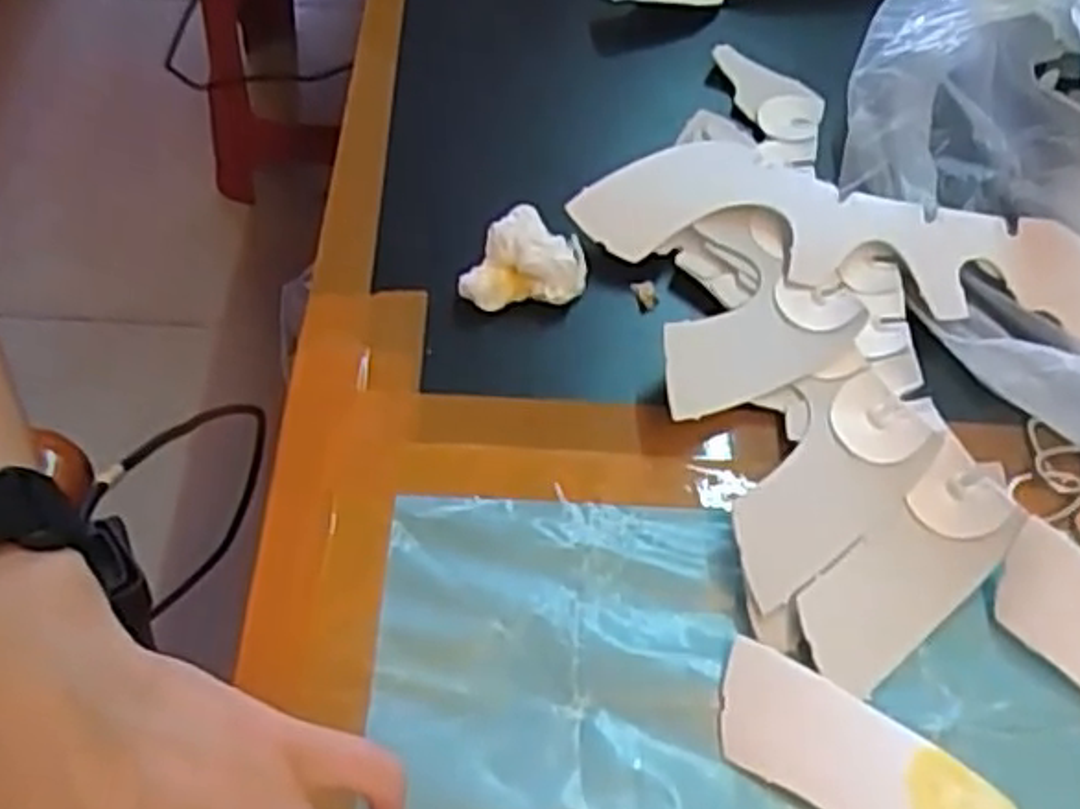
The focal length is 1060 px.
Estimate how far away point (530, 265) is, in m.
0.416
